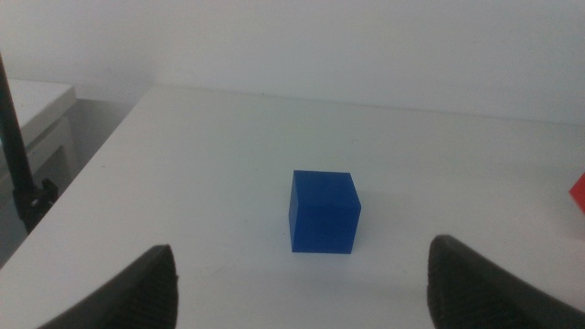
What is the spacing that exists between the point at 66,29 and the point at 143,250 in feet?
1.38

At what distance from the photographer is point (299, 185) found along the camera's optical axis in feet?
1.09

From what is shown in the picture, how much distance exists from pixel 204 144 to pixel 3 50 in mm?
375

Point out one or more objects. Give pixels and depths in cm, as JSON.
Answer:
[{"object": "blue cube", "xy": [324, 212], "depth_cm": 31.8}, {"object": "dark pole", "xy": [18, 156], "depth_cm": 43.5}]

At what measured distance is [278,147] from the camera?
501 mm

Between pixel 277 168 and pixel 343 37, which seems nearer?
pixel 277 168

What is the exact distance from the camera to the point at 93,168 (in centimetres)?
43.0

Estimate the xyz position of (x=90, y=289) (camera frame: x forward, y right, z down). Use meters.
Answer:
(0.296, -0.147, 0.087)

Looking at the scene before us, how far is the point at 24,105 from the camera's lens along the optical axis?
55.0 cm

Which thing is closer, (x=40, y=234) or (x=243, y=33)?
(x=40, y=234)

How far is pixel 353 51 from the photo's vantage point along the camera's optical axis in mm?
595

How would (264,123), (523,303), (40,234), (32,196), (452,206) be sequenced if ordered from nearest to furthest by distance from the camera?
(523,303)
(40,234)
(452,206)
(32,196)
(264,123)

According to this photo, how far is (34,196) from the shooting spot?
460mm

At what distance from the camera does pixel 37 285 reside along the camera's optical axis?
295 mm

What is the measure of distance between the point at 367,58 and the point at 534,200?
289 mm

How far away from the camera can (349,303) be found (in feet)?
1.00

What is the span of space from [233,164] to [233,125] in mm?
99

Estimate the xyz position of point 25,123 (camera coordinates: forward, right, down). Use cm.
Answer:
(51.0, -33.4, -5.3)
